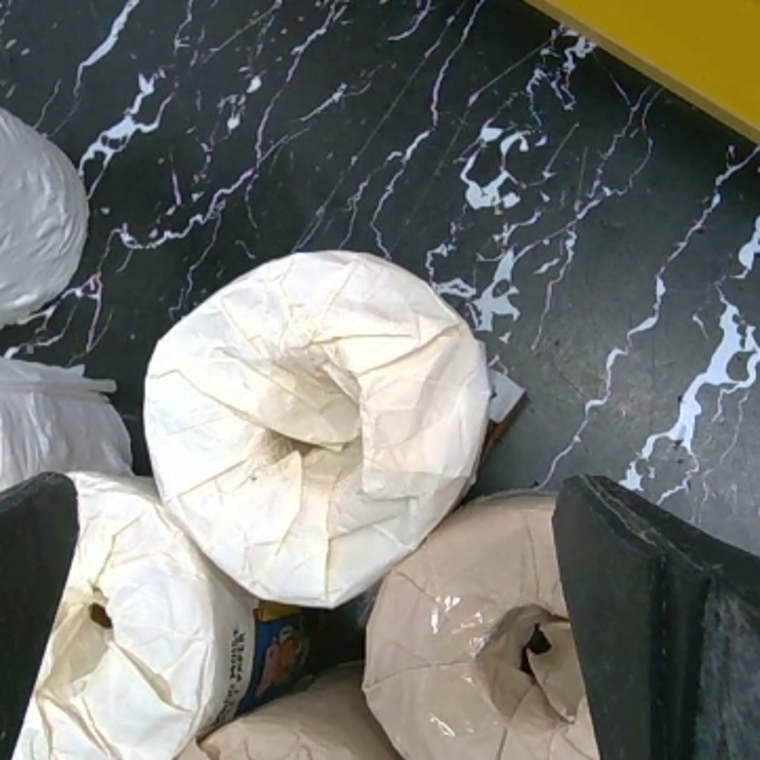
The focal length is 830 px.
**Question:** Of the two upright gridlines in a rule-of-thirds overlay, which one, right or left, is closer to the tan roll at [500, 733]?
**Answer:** right

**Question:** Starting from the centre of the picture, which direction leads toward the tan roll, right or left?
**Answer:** right

